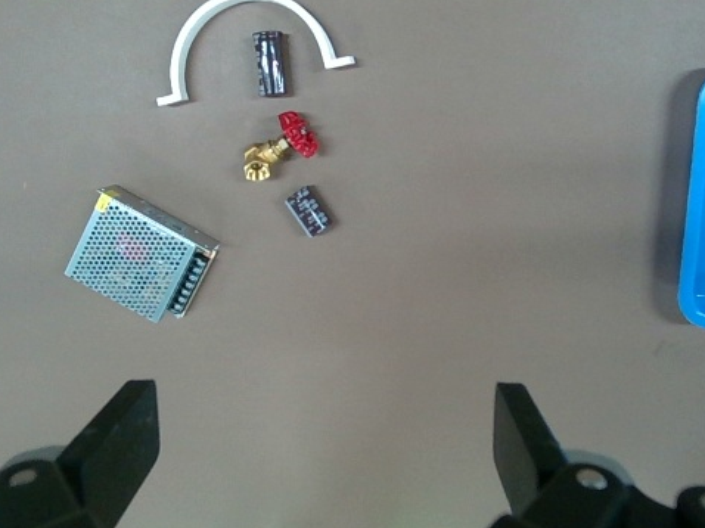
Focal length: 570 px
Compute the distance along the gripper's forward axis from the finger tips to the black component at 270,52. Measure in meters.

0.41 m

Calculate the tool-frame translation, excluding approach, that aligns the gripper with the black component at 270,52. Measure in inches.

3 in left, then 7 in up

